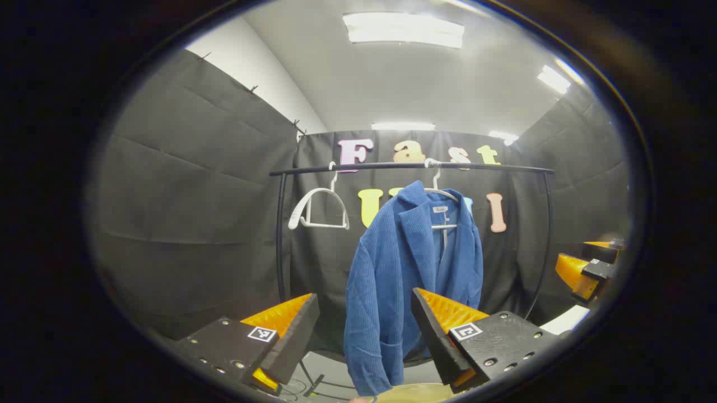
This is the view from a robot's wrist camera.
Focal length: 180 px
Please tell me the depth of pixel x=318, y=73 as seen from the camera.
170.8 cm
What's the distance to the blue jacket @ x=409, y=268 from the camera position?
32.6 cm
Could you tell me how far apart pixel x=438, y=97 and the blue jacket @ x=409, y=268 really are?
274.1 cm
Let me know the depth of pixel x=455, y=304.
9.5 cm
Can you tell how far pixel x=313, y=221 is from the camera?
117.6 cm
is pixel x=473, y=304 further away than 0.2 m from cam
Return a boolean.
true
